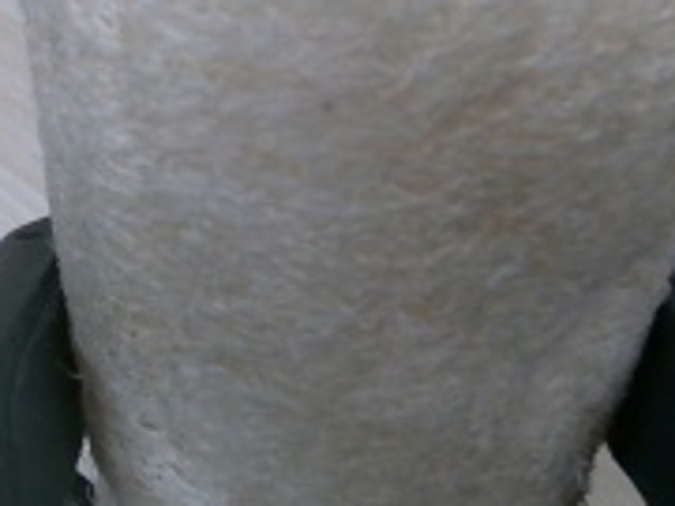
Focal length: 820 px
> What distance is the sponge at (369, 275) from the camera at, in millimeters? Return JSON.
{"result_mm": 60}
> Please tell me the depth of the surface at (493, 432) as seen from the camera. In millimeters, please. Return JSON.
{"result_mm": 72}
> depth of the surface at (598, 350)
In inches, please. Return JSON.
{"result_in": 3}
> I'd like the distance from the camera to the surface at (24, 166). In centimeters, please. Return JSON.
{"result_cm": 24}
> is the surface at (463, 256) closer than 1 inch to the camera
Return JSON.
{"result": false}
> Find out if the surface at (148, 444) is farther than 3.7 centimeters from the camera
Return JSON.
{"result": true}
